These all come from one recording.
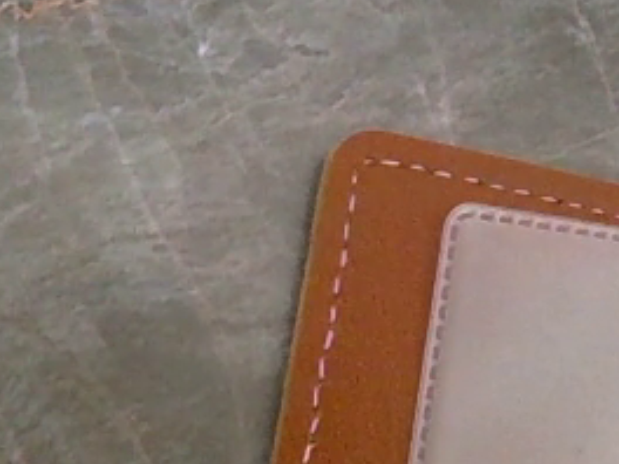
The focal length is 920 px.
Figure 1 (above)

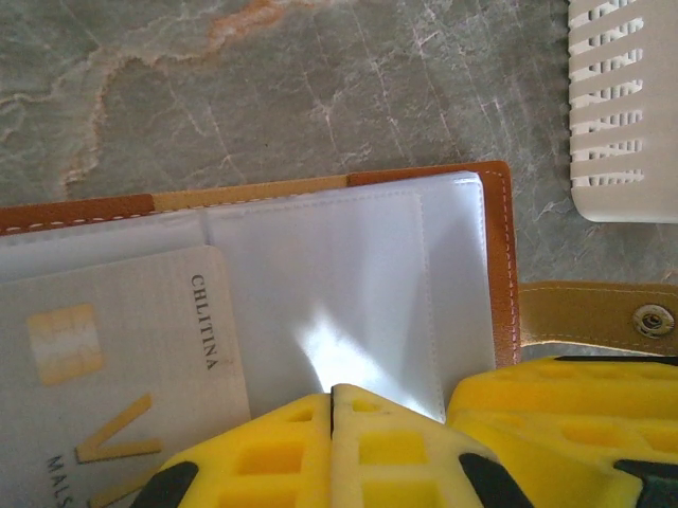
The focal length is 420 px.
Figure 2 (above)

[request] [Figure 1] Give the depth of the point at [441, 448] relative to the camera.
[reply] The photo places the point at [441, 448] at a depth of 3.9 in.
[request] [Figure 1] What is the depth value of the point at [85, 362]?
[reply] Relative to the camera, the point at [85, 362] sits at a depth of 3.7 in.
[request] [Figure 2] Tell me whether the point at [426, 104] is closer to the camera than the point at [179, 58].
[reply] no
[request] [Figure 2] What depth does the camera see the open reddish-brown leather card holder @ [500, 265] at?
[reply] The distance from the camera to the open reddish-brown leather card holder @ [500, 265] comes out to 5.0 in.
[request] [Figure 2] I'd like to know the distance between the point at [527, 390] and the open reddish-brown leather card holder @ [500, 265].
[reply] The vector from the point at [527, 390] to the open reddish-brown leather card holder @ [500, 265] has a length of 1.5 in.
